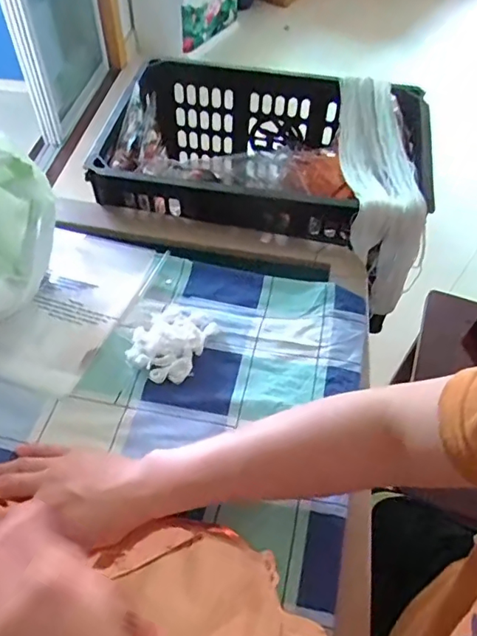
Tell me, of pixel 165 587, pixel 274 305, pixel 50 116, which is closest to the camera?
pixel 165 587

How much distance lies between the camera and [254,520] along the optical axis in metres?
0.430

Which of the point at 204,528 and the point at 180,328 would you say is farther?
the point at 180,328

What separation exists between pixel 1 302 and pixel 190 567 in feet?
1.066

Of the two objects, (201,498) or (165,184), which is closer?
(201,498)

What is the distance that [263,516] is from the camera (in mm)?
432

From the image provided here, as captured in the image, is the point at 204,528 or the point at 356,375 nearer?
the point at 204,528

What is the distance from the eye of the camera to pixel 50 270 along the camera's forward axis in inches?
23.79

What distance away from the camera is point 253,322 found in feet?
1.860

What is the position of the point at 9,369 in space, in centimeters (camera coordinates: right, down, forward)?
(-23.3, 5.2, 51.9)

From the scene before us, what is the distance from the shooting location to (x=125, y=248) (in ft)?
2.078

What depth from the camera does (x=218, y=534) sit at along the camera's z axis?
1.379 ft

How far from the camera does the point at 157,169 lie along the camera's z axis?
790 millimetres

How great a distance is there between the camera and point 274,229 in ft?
2.293

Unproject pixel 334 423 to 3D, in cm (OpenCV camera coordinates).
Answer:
(7.4, 8.2, 39.5)

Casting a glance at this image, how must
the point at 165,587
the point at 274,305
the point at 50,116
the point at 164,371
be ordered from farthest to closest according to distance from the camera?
the point at 50,116 → the point at 274,305 → the point at 164,371 → the point at 165,587

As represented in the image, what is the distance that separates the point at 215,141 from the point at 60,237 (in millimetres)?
412

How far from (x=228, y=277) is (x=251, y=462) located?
270 millimetres

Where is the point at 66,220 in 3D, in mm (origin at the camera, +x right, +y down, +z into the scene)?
(-218, -124, 648)

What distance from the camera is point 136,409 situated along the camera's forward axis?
495 millimetres

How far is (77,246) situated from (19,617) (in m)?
0.456

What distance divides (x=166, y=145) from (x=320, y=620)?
78.6cm

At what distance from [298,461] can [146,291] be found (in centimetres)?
28.2
